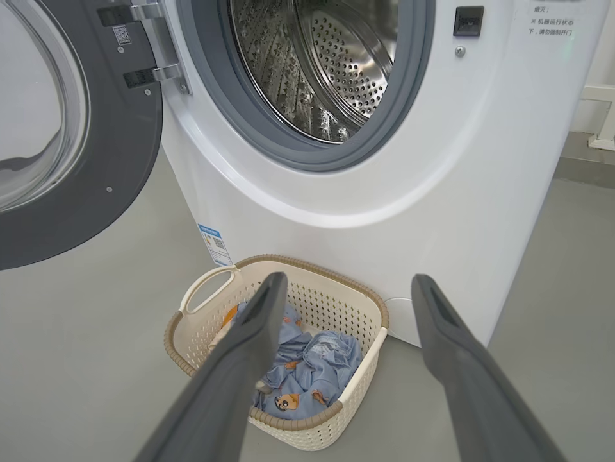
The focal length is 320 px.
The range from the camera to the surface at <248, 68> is 48 cm.
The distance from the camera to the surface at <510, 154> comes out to 25 cm.
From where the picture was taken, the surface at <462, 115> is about 27 cm away.
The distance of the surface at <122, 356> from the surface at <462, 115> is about 64 cm.
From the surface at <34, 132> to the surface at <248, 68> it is 28 cm.
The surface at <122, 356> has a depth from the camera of 58 cm.
